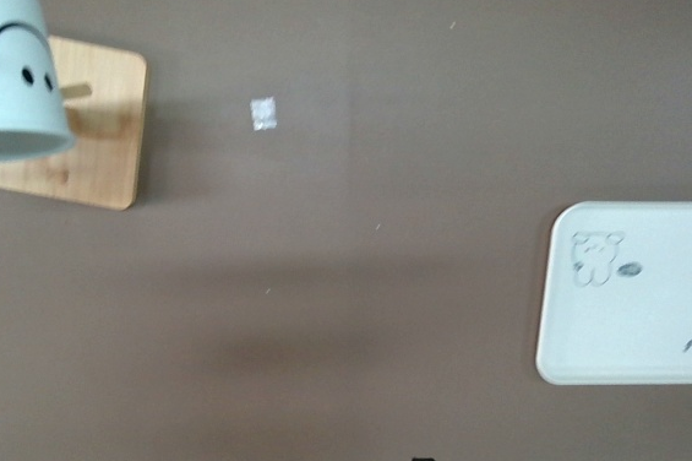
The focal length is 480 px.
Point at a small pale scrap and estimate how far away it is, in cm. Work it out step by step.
Pixel: (263, 108)
Edges: (262, 99), (265, 129)
Apparent size = √((265 - 262)² + (129 - 99)²) = 30 px
Real size ≈ 3.2 cm
Depth = focal length · real size / apparent size = 480 · 3.2 / 30 = 51.2 cm
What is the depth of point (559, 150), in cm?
52.1
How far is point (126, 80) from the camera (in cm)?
48.9
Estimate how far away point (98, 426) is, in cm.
58.5
